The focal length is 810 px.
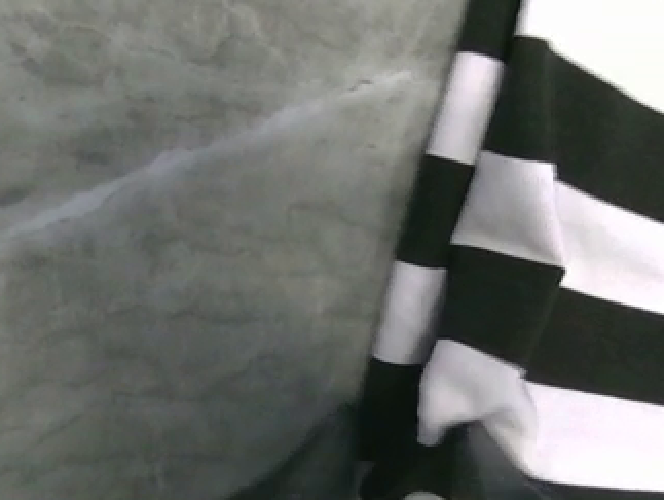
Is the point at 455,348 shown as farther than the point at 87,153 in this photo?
Yes

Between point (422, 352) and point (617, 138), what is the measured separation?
0.055 meters

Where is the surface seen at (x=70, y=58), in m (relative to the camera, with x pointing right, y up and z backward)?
(-0.035, 0.026, -0.118)

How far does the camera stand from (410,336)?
0.149 m

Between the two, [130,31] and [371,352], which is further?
[371,352]

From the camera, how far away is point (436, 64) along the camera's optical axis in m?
0.145

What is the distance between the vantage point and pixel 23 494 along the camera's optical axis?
0.413 feet

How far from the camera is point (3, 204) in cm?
11.7

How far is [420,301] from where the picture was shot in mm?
148

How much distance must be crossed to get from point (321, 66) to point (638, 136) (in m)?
0.064

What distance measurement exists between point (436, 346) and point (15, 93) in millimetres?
78

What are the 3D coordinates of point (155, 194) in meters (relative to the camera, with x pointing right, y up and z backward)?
(-0.026, 0.008, -0.127)

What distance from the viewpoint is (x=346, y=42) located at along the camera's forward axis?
136mm

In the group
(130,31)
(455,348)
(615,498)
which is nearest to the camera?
(130,31)

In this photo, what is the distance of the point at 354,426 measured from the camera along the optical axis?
0.148 m

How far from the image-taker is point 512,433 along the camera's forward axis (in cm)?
14.5

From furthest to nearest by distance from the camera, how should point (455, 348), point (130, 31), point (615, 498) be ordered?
point (615, 498), point (455, 348), point (130, 31)

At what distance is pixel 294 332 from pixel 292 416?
1.6 centimetres

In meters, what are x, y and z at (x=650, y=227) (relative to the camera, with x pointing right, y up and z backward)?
(0.065, 0.005, -0.160)

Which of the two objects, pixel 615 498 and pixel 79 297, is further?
pixel 615 498

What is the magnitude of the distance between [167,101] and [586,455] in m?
0.111

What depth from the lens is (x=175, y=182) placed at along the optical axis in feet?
0.419
